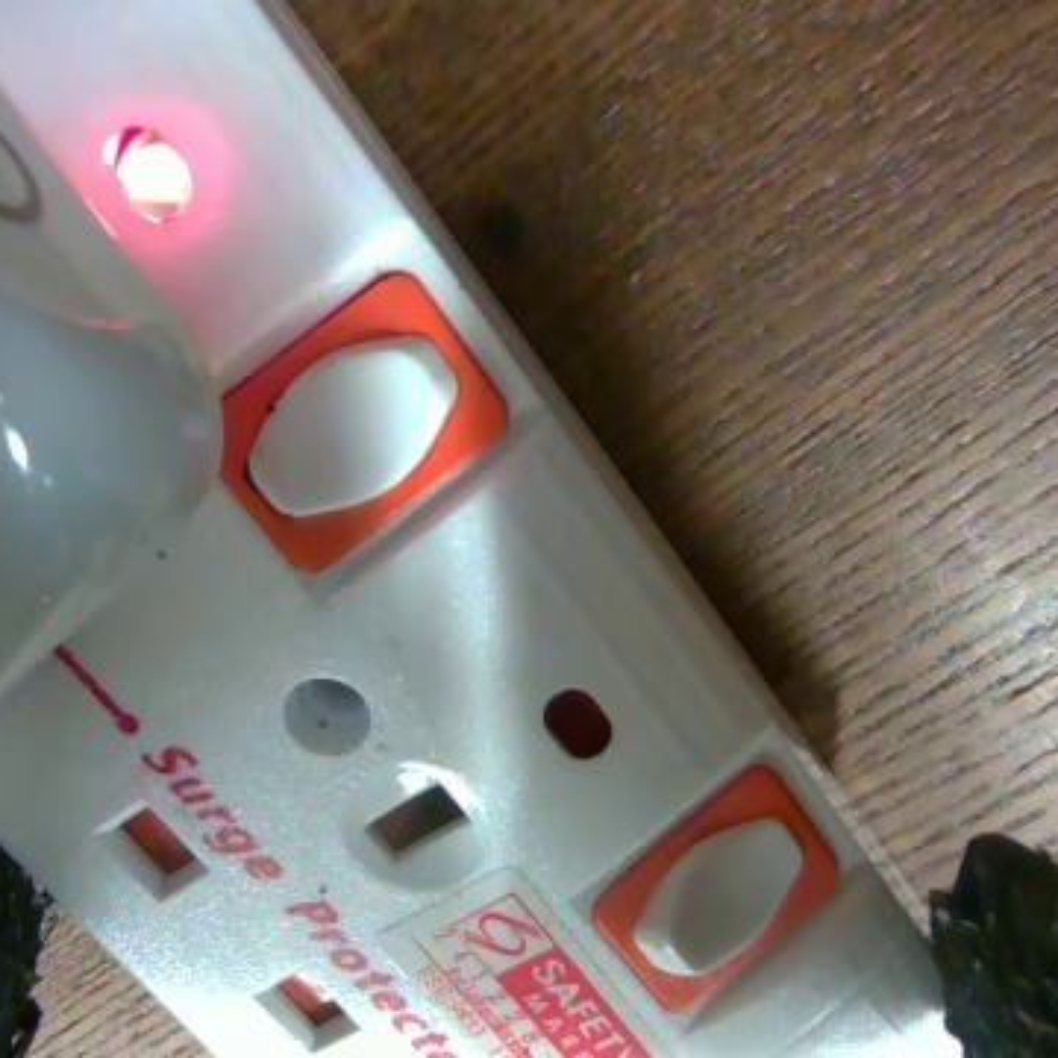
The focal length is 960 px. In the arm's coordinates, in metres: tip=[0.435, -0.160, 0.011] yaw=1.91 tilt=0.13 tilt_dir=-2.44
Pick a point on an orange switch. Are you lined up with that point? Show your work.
Orange switch: at (730, 883)
Going straight down, the gripper lands at: (495, 876)
Gap right in the image ≈ 0.022 m
Gap up in the image ≈ 0.004 m
Image right, in the arm's axes = (cos(yaw), sin(yaw)) = (cos(1.91), sin(1.91)) = (-0.333, 0.943)
Image up, in the arm's axes = (-sin(yaw), cos(yaw)) = (-0.943, -0.333)
Move = gap right * image right + gap up * image up = 0.022 * (-0.333, 0.943) + 0.004 * (-0.943, -0.333) = (-0.011, 0.019) m
Target = tip + move = (0.435, -0.160) + (-0.011, 0.019) = (0.424, -0.141) m
Distance to move = sqrt((-0.011)^2 + 0.019^2) = 0.022 m
Lined up (within 0.02 m)? 0.022 >= 0.02, so no
